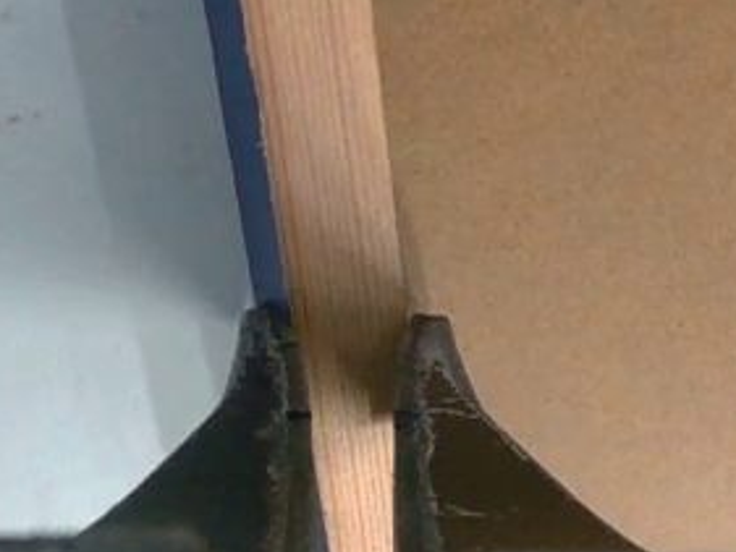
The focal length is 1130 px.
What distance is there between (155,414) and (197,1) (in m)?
0.057

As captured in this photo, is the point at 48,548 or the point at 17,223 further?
the point at 17,223

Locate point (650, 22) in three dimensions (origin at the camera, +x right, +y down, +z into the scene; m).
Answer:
(0.040, -0.036, 0.158)

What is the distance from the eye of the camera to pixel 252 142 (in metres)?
0.140

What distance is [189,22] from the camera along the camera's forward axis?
0.451 ft

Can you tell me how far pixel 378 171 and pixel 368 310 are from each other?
17 millimetres

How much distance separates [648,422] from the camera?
188mm

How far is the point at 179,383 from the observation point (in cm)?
15.7

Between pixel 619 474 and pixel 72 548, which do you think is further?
pixel 619 474

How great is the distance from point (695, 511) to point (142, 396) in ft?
0.339

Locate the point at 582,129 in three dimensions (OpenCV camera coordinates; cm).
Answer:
(3.1, -2.1, 16.0)

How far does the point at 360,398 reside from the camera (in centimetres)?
11.8

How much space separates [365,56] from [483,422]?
1.73 inches

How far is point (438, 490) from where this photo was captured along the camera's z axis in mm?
90

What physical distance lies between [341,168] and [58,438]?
5.7cm

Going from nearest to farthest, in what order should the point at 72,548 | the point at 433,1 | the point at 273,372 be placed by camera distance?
the point at 72,548 < the point at 273,372 < the point at 433,1

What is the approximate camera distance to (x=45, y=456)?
153 mm

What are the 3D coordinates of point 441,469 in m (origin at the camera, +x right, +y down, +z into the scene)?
(0.006, 0.016, 0.094)

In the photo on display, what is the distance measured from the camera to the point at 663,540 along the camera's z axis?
7.94 inches

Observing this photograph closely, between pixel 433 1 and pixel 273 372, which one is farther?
pixel 433 1

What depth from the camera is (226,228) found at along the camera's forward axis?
150 mm

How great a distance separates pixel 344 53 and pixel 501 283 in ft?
0.176

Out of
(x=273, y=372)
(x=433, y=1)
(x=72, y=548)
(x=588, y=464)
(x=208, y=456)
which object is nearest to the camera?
(x=72, y=548)
